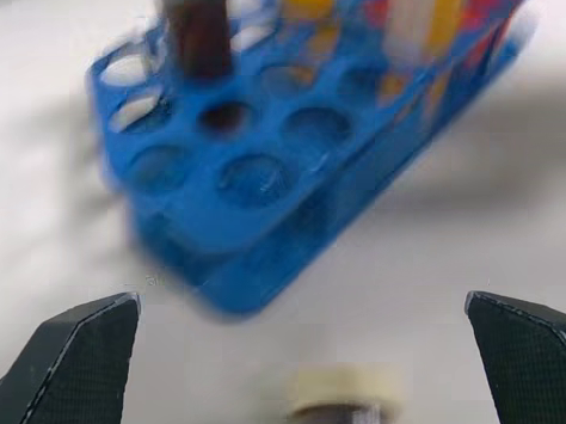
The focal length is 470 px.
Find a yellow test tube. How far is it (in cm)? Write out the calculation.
Position in the image: (423, 22)
Edges: (384, 30), (452, 42)
Apparent span = √((452 - 384)² + (42 - 30)²) = 69 px
Physical span ≈ 3.0 cm
Distance from the camera = focal length · physical span / apparent span = 470 · 3.0 / 69 = 20.4 cm
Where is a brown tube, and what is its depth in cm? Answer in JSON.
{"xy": [344, 409], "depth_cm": 14.9}
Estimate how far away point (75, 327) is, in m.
0.075
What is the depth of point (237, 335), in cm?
18.0
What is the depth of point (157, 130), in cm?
19.8
